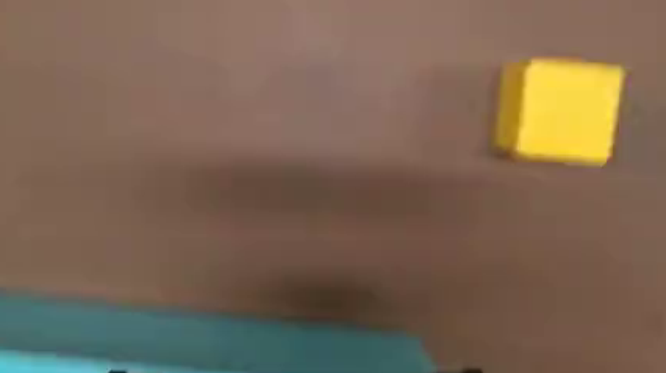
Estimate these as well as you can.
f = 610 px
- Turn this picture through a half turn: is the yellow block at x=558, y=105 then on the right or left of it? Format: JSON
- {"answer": "left"}
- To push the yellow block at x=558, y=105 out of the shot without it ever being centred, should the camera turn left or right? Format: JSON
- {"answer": "left"}
